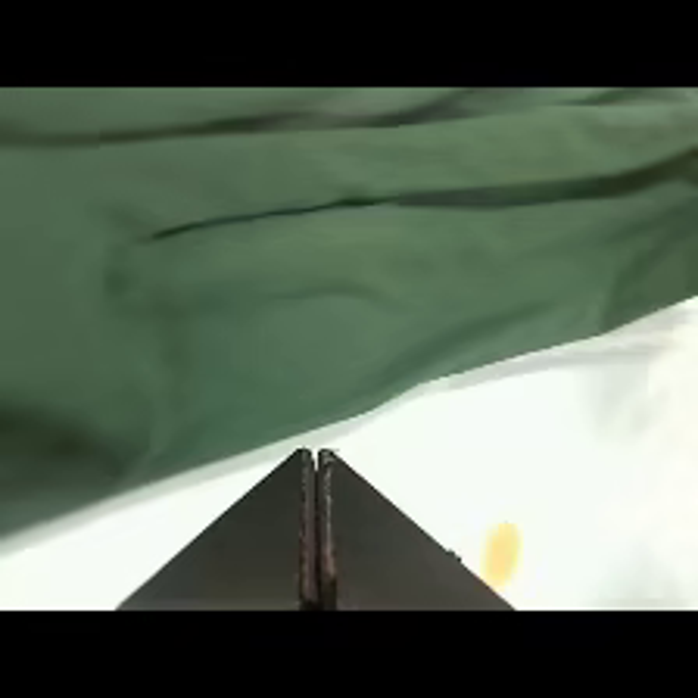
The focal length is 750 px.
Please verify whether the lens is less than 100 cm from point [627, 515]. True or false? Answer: True
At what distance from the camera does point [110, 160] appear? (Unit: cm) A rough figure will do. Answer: Approximately 29 cm
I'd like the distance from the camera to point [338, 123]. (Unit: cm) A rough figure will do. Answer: Approximately 35 cm
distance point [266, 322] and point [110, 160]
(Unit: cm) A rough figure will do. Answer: Approximately 9 cm
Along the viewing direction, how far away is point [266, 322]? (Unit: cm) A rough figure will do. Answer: Approximately 33 cm
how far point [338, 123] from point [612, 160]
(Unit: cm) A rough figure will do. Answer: Approximately 22 cm
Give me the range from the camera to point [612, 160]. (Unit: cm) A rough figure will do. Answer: Approximately 48 cm
